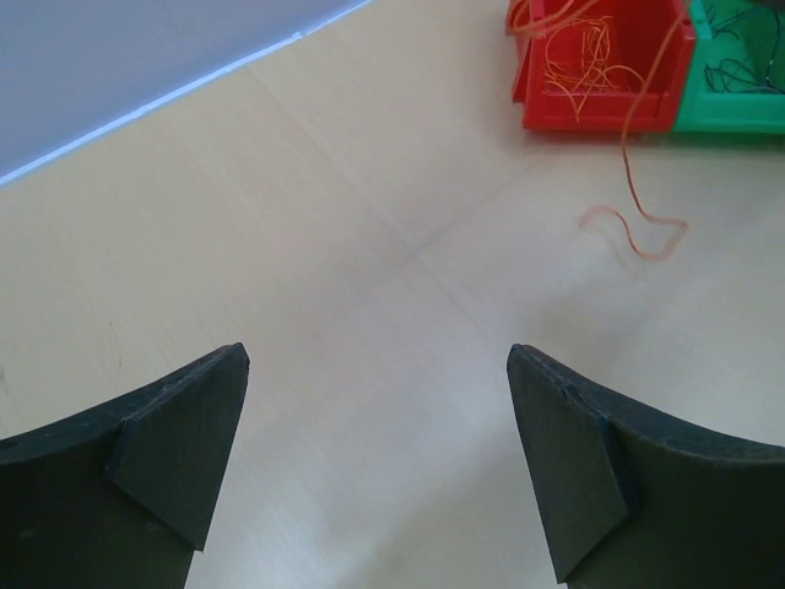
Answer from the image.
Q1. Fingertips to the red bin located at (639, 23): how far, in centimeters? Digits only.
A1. 42.2

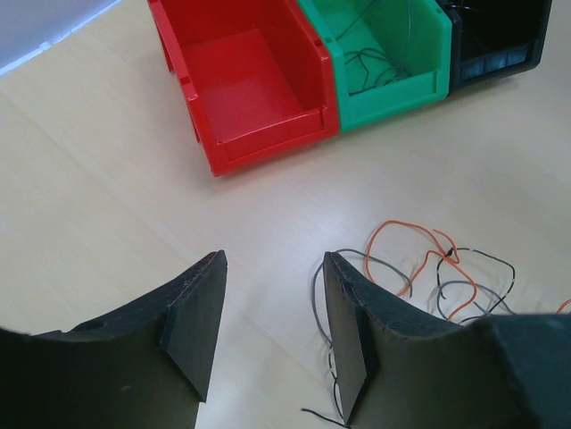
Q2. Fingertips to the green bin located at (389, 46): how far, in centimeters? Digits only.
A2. 32.9

